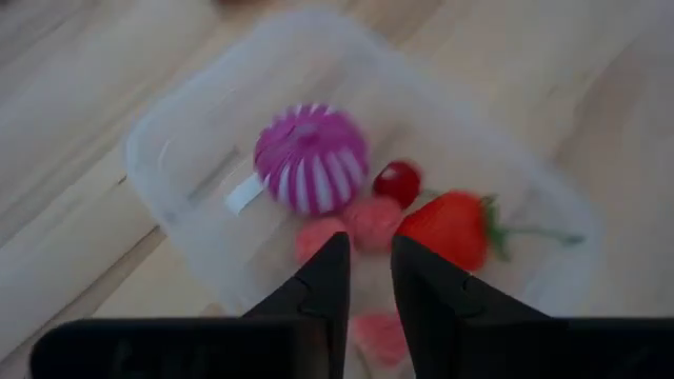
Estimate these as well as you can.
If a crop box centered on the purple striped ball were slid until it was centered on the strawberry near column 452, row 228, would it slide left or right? right
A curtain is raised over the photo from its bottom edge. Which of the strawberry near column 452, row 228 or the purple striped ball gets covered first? the strawberry
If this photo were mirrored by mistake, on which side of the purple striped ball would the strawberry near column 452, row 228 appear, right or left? left
